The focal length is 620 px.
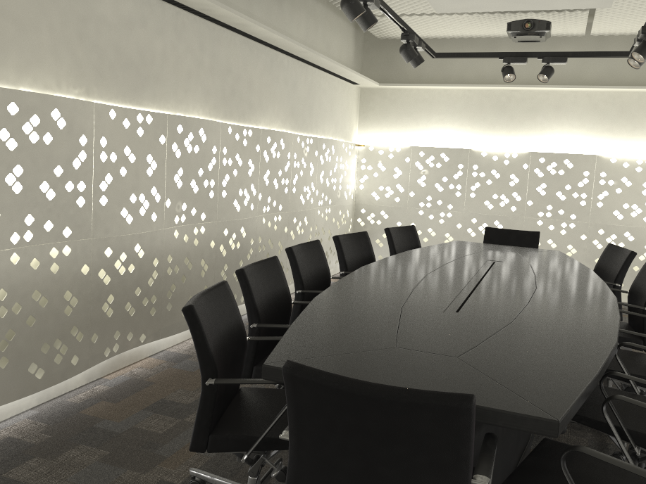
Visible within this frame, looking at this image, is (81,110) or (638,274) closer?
(81,110)

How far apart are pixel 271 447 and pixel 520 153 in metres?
5.10

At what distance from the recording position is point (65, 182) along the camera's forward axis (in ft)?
9.21

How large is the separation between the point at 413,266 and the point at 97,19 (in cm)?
203

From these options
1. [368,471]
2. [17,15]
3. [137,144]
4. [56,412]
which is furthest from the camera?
[137,144]

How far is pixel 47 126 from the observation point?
8.70 feet

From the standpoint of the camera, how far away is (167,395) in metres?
3.09

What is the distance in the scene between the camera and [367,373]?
1.63 m

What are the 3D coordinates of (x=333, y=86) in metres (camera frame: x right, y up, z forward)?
(0.10, 1.52, 6.08)

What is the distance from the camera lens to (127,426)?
8.90 ft

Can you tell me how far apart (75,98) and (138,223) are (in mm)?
731

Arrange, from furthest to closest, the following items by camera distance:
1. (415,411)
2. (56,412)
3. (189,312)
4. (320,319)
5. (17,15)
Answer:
(56,412), (17,15), (320,319), (189,312), (415,411)

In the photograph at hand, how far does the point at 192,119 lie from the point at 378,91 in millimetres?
3542

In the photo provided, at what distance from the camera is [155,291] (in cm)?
354

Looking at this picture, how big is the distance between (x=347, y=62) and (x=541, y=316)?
456cm

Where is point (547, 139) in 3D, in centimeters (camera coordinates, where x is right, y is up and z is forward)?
(223, 102, 626)

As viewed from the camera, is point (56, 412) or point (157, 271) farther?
point (157, 271)

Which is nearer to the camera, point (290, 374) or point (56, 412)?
point (290, 374)

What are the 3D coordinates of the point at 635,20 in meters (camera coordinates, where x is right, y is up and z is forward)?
(2.54, 1.81, 5.11)

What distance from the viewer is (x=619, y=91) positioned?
5.95 metres

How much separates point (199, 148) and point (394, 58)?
11.7 feet

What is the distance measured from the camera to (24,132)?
8.34 ft

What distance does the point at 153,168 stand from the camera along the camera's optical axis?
11.5 ft
